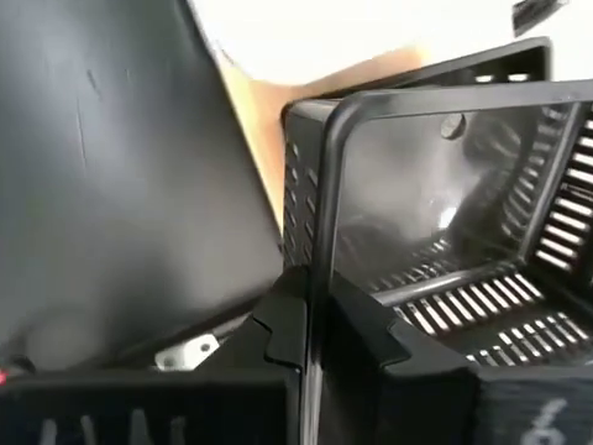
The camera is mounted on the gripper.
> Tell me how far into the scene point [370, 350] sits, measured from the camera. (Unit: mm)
63 mm.
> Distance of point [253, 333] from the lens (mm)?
70 mm, roughly.
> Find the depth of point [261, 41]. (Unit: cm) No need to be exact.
Point [261, 41] sits about 26 cm away.
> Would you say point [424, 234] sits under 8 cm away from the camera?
No
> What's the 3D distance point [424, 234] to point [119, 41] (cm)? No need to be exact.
Approximately 23 cm.
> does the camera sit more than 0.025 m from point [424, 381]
Yes
